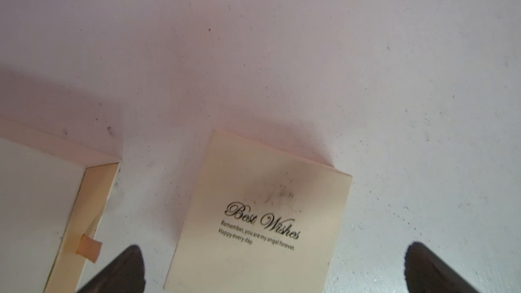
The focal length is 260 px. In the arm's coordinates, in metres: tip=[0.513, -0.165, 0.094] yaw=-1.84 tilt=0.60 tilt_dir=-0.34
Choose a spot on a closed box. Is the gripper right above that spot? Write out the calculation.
Closed box: at (256, 232)
Where the gripper would land: (268, 229)
Offset right in the picture ≈ -0.006 m
Offset up in the picture ≈ -0.001 m
Picture right, in the arm's axes = (cos(yaw), sin(yaw)) = (cos(-1.84), sin(-1.84)) = (-0.266, -0.964)
Picture up, in the arm's axes = (-sin(yaw), cos(yaw)) = (0.964, -0.266)
Move = offset right × picture right + offset up × picture up = -0.006 × (-0.266, -0.964) + (-0.001) × (0.964, -0.266) = (0.001, 0.006) m
New position = tip + move = (0.513, -0.165) + (0.001, 0.006) = (0.514, -0.159) m
Distance to move = √(0.001² + 0.006²) = 0.006 m
Lined up (within 0.02 m)? 0.006 < 0.02, so yes
